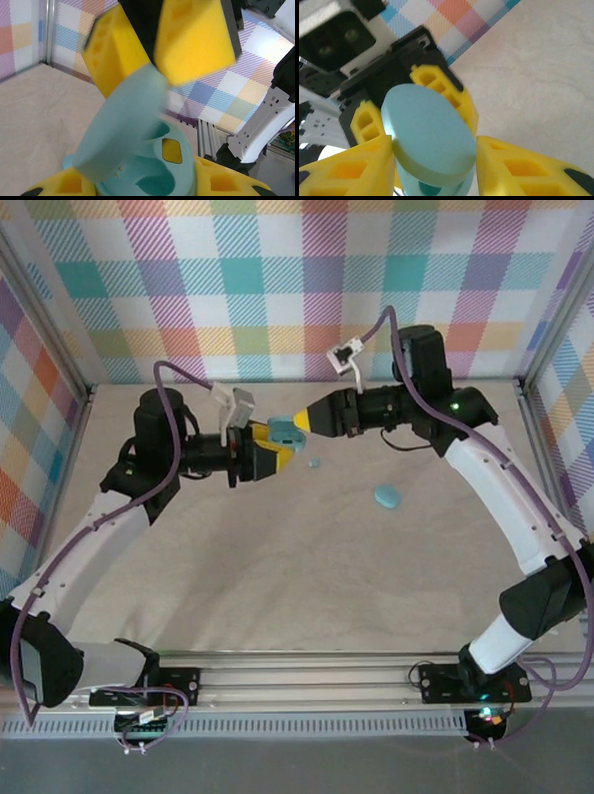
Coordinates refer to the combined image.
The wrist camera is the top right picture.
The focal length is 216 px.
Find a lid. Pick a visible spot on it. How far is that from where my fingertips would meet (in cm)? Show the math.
Where the fingertips would meet: pixel (435, 147), depth ≈ 9.3 cm
Lid: pixel (429, 126), depth ≈ 10.0 cm
Forward = object depth - fingertip depth = 10.0 - 9.3 = 0.7 cm
Right of the fingertips ≈ -0.3 cm
Down from the fingertips ≈ -0.7 cm
Total distance = √(forward² + right² + down²) = √(0.7² + (-0.3)² + (-0.7)²) = 1.0 cm
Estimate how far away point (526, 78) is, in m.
0.526
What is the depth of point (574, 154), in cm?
37.7
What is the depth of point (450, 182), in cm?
8.6
